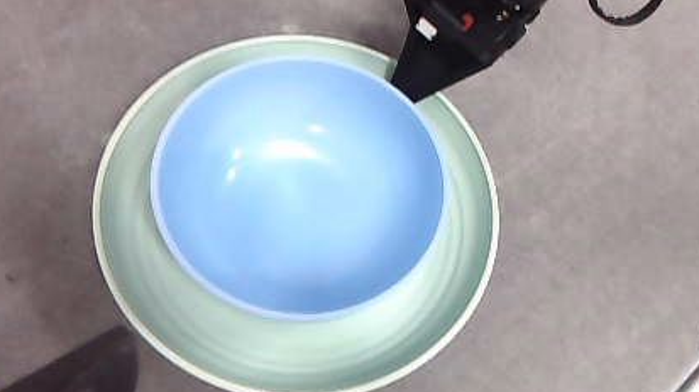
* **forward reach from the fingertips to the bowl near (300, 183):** 11 in.
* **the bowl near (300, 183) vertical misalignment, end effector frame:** 3 in down.
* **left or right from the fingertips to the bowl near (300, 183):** Left.
